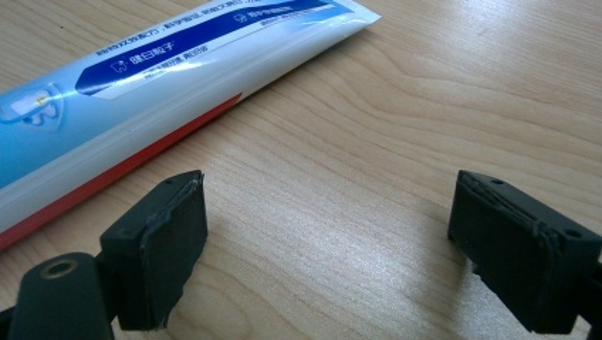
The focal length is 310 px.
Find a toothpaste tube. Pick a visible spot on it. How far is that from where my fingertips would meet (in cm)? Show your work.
Where the fingertips would meet: at (324, 187), depth ≈ 11.2 cm
Toothpaste tube: at (92, 118), depth ≈ 9.2 cm
Forward = object depth - fingertip depth = 9.2 - 11.2 = -2.0 cm
Right of the fingertips ≈ -7.1 cm
Down from the fingertips ≈ -2.2 cm
Distance = √(forward² + right² + down²) = √((-2.0)² + (-7.1)² + (-2.2)²) = 7.7 cm
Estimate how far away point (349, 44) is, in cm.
14.7
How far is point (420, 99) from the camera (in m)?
0.131
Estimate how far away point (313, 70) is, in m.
0.140
